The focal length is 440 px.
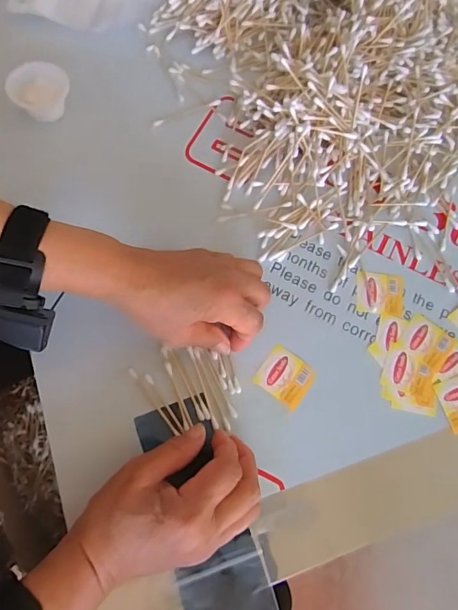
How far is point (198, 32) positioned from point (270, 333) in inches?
12.80

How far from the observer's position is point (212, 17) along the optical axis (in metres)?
0.449

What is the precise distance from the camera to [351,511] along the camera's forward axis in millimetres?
339

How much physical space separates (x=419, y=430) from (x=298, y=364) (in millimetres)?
114

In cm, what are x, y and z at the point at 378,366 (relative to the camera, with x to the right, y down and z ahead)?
(13.0, 5.3, 37.9)

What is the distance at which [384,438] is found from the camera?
36.0 centimetres

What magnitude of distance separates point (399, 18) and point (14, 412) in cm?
76.7

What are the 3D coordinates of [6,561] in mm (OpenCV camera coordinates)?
(-138, 159, 270)

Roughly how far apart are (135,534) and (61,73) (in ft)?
1.295

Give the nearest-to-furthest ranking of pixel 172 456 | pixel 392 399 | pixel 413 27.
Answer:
pixel 172 456 < pixel 392 399 < pixel 413 27

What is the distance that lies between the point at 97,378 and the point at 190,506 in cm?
13.7

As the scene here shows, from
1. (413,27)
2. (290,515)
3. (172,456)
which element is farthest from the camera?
(413,27)

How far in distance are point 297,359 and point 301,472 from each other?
91mm

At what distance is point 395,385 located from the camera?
37.4 cm

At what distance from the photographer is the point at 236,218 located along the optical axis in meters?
0.405

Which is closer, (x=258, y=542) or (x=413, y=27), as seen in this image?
(x=258, y=542)

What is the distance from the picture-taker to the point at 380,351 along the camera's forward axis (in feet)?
1.258

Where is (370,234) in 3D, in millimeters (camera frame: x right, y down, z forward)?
(132, -66, 408)

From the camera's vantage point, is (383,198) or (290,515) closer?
(290,515)

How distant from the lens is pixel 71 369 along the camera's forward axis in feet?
1.186

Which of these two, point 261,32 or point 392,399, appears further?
point 261,32

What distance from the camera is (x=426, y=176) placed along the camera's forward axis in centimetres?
43.2

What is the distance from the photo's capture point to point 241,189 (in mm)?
415
